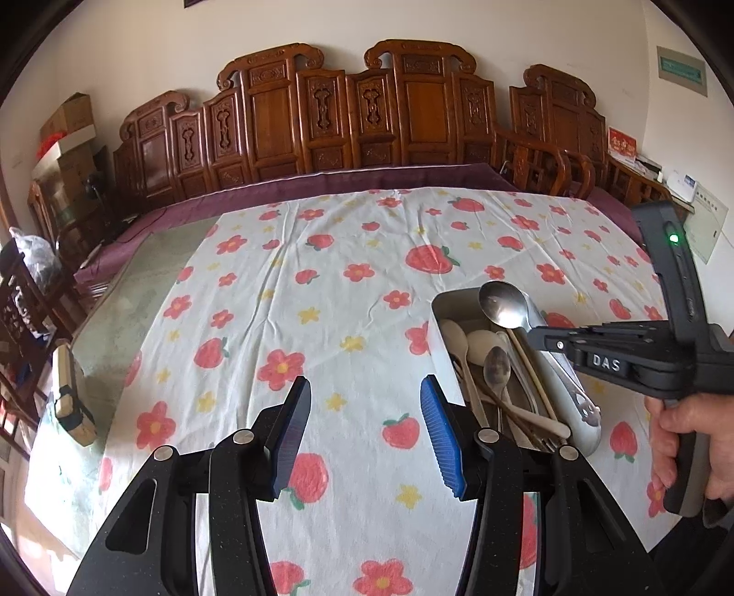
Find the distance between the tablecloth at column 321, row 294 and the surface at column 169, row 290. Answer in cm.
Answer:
approximately 30.3 cm
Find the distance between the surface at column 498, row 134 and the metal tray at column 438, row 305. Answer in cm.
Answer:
approximately 120.5 cm
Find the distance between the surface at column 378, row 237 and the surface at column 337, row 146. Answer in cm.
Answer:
approximately 88.3 cm
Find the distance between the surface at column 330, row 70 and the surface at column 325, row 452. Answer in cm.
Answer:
approximately 138.6 cm
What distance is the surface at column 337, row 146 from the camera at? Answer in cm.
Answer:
approximately 110.8 cm
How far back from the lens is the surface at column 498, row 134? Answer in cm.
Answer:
approximately 101.0 cm
